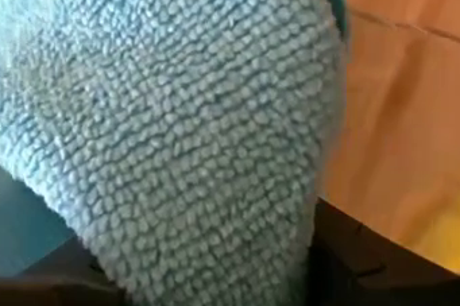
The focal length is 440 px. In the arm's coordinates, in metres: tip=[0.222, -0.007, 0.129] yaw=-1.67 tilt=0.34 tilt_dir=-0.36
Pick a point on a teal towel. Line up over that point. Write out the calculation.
Teal towel: pixel (147, 99)
Where the gripper would land: (217, 191)
Error right in the image ≈ -0.018 m
Error up in the image ≈ 0.022 m
Image right, in the arm's axes = (cos(yaw), sin(yaw)) = (cos(-1.67), sin(-1.67)) = (-0.099, -0.995)
Image up, in the arm's axes = (-sin(yaw), cos(yaw)) = (0.995, -0.099)
Move = error right × image right + error up × image up = -0.018 × (-0.099, -0.995) + 0.022 × (0.995, -0.099) = (0.024, 0.016) m
Goal = tip + move = (0.222, -0.007) + (0.024, 0.016) = (0.246, 0.009) m
Length of the move = √(0.024² + 0.016²) = 0.029 m
Lined up already (within 0.02 m)? 0.029 ≥ 0.02, so no
